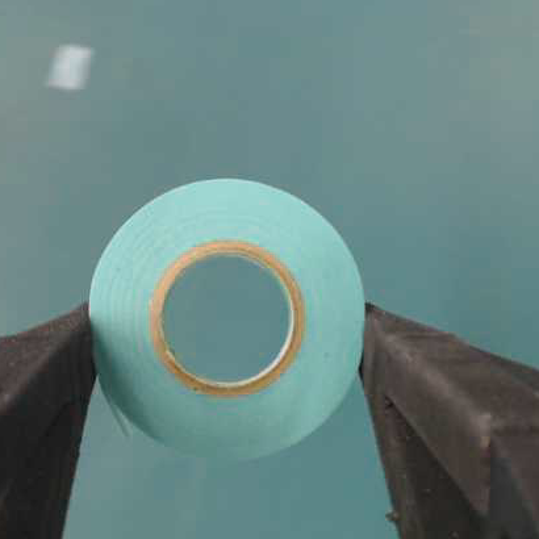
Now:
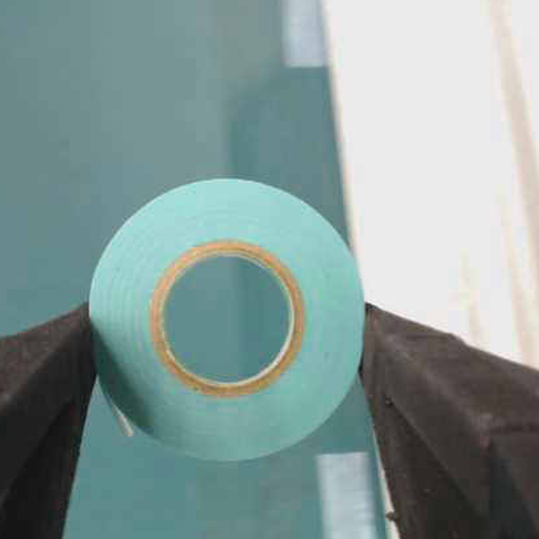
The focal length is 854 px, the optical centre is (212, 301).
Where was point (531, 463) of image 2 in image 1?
on the gripper
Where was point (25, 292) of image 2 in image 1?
out of view
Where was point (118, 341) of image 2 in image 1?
moved
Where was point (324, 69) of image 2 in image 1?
out of view
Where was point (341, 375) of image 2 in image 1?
moved
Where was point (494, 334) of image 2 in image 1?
out of view
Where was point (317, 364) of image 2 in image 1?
moved
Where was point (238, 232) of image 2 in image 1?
moved
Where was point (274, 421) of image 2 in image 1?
moved
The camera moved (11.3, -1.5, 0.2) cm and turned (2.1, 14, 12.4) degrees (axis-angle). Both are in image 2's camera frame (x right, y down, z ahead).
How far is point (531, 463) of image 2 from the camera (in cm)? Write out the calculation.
Match in image 1: it moves with the camera, so can't triangulate
Depth ≈ 8.7 cm
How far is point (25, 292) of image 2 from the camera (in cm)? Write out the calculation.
Match in image 1: out of view, so can't triangulate
Depth ≈ 33.2 cm
